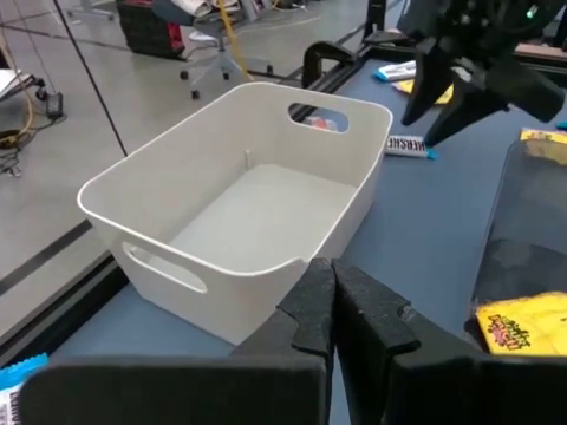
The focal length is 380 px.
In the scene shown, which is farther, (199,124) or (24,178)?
(24,178)

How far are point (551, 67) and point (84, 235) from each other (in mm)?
1616

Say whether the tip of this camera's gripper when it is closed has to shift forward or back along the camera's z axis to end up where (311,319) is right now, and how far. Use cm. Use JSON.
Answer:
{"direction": "back", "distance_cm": 4.0}

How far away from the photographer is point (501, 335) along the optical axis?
215 mm

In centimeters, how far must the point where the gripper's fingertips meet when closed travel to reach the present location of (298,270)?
7.9

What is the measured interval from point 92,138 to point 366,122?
225.1 cm

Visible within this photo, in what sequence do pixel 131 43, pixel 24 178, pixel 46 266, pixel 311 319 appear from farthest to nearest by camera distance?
1. pixel 131 43
2. pixel 24 178
3. pixel 46 266
4. pixel 311 319

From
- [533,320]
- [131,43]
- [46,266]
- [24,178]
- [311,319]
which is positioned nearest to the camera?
[311,319]

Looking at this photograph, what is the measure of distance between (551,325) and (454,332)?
2.12 inches

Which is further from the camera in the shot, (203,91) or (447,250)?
(203,91)

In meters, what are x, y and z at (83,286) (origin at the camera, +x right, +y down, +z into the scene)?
(-0.131, 0.049, 0.254)

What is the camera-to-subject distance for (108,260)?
271mm

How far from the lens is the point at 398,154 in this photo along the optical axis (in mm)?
388

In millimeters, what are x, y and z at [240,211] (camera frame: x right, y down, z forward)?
(-36, 0, 328)

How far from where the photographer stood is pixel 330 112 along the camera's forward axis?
46.3 centimetres

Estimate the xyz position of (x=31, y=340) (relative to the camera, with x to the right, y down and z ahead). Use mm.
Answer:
(-146, 74, 224)

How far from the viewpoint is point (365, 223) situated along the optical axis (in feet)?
1.026

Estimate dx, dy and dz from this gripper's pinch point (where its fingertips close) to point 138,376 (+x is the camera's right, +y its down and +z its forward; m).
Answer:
(-0.027, -0.006, -0.074)

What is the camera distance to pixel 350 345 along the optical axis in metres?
0.083

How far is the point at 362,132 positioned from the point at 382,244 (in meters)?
0.095

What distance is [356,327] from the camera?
7.8 centimetres

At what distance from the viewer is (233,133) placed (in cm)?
33.8

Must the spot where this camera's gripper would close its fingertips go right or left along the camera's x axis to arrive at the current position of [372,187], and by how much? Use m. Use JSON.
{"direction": "right", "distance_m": 0.055}

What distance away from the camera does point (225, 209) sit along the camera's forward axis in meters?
0.331

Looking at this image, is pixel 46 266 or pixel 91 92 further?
pixel 91 92

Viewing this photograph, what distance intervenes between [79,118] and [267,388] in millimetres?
2766

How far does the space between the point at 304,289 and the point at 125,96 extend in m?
2.862
